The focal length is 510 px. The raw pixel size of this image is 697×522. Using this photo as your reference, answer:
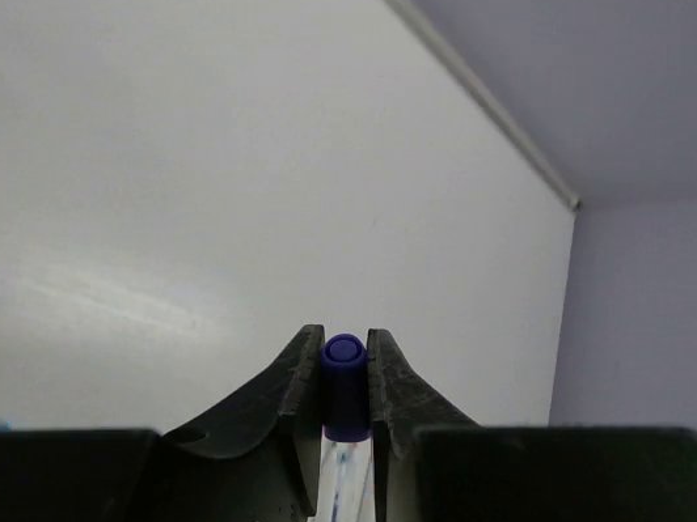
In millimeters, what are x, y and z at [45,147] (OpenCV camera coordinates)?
(-149, -56, 258)

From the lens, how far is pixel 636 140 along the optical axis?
2.181 ft

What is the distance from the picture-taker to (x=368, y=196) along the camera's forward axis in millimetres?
432

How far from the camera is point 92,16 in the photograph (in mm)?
275

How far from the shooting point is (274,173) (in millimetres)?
361

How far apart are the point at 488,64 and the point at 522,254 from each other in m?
0.230

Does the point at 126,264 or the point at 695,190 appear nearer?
the point at 126,264

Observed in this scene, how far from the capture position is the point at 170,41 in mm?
307

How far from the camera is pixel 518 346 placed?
63.5 centimetres

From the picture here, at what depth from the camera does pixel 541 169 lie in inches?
26.99

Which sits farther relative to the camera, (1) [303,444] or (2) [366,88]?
(2) [366,88]

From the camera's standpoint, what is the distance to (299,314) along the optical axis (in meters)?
0.376

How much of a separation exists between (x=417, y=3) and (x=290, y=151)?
0.225 metres

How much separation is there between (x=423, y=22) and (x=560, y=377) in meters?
0.545

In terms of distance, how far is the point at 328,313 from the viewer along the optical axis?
0.397 meters

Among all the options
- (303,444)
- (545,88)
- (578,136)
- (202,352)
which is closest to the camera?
(303,444)

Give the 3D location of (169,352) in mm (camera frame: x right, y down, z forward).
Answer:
(-106, 54, 304)

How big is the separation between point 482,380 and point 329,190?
0.305m

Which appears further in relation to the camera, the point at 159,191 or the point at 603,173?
the point at 603,173

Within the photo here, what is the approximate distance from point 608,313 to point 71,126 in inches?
28.70

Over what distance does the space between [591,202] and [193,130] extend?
2.269 feet

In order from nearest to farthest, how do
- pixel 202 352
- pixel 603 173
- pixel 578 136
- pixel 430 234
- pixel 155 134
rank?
pixel 155 134, pixel 202 352, pixel 430 234, pixel 578 136, pixel 603 173

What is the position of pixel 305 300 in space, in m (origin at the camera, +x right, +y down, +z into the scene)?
(-0.031, 0.029, 0.381)
